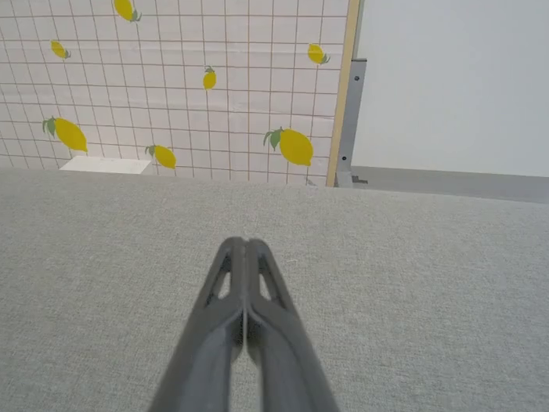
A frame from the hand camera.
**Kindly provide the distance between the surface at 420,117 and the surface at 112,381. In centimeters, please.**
101.1

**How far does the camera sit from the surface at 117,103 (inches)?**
35.9

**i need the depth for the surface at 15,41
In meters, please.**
0.849

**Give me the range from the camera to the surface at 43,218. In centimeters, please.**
35.5

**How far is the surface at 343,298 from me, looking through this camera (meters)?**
0.284

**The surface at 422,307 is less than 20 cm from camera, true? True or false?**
False

